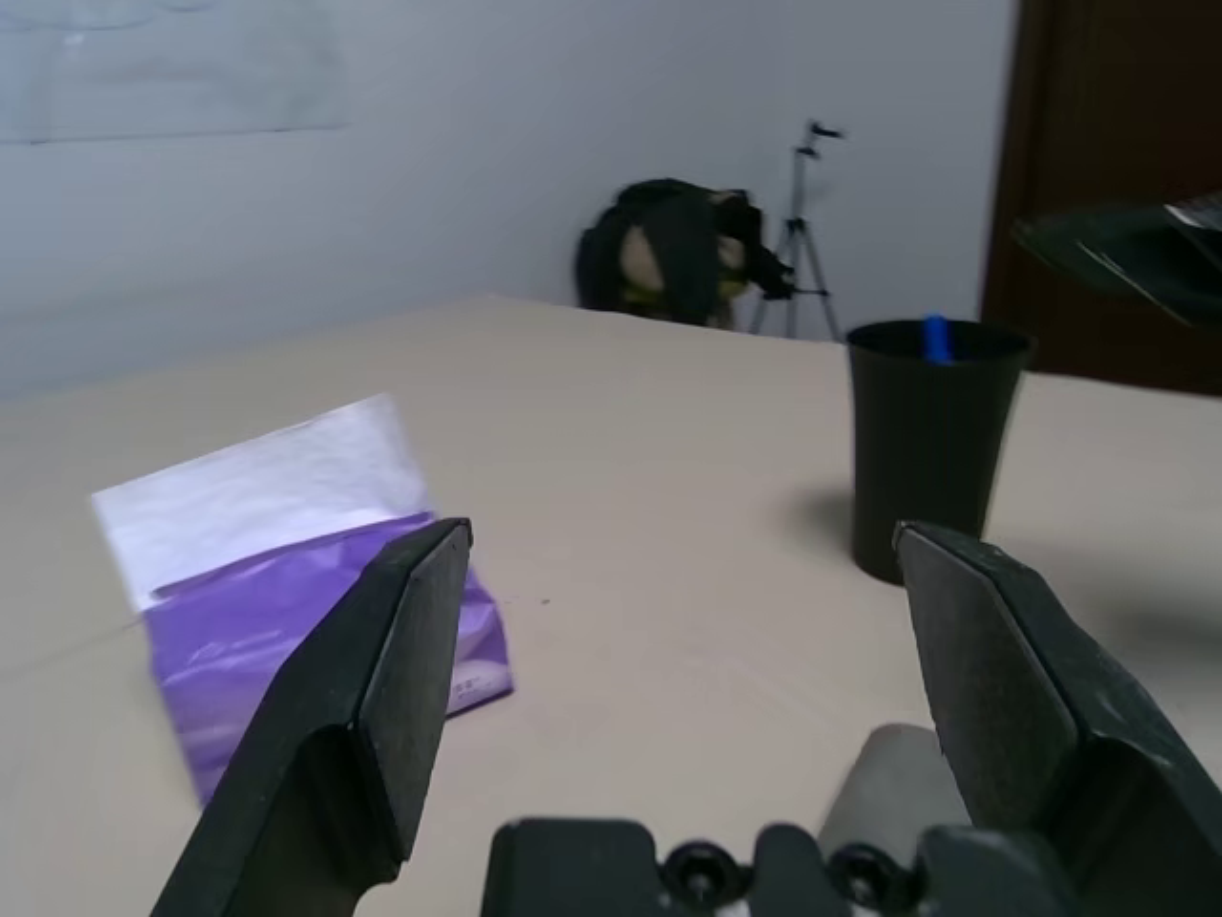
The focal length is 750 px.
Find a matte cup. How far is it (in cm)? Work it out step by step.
Position in the image: (930, 447)
Edges: (853, 451), (1000, 447)
Size in pixels = sqrt((1000 - 853)^2 + (451 - 447)^2) = 147 px
True size ≈ 6.7 cm
Depth = focal length * true size / size in pixels = 750 * 6.7 / 147 = 34.2 cm
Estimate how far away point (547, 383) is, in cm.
73.0
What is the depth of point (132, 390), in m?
0.809
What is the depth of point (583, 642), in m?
0.341
